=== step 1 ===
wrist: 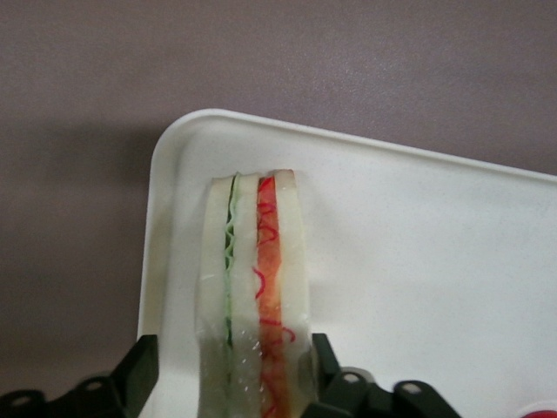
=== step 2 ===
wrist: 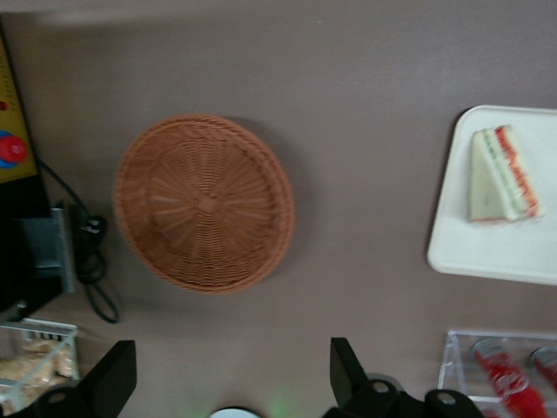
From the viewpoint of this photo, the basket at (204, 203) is 22.2 inches away.
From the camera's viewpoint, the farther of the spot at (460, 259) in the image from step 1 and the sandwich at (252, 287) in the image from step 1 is the spot at (460, 259) in the image from step 1.
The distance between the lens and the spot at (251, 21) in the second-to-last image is 6.8 inches.
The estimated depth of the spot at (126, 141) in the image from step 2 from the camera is 22.2 inches.
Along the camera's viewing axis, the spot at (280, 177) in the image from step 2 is 19.5 inches out.
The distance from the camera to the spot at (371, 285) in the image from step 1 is 8.4 inches.
